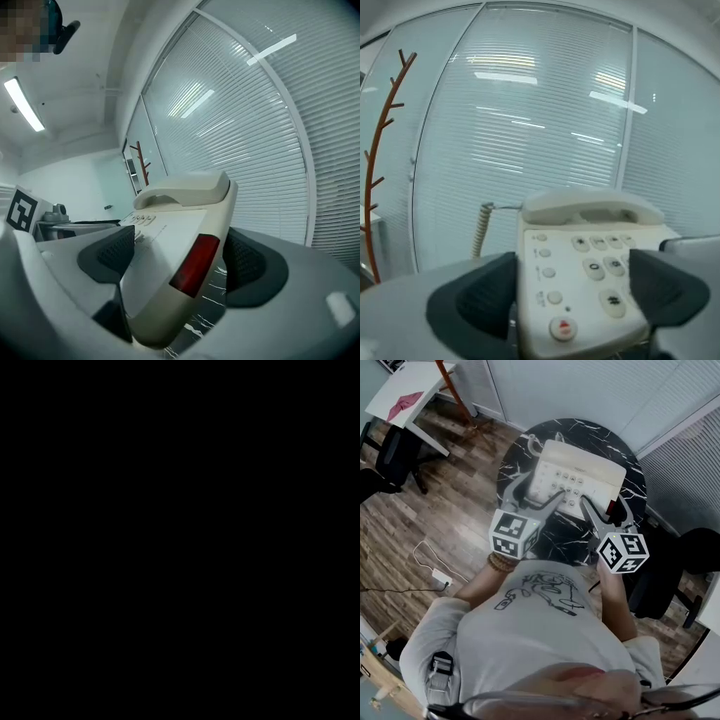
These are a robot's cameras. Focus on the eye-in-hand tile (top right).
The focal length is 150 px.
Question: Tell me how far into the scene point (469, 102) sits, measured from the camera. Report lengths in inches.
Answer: 27.7

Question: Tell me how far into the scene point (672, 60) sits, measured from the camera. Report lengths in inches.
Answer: 23.4

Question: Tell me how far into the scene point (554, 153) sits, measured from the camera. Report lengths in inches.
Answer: 27.0

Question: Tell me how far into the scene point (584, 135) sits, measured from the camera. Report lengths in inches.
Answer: 26.5

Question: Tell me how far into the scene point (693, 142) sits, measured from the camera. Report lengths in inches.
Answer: 24.1

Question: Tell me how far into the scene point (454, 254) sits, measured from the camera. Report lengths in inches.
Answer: 28.8

